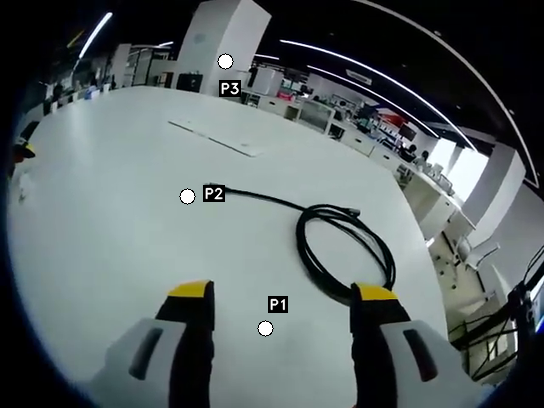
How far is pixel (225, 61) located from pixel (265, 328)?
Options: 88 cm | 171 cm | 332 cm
332 cm
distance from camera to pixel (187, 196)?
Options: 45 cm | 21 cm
21 cm
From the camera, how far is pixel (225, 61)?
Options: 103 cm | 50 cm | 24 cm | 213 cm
213 cm
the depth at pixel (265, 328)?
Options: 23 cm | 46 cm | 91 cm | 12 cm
12 cm
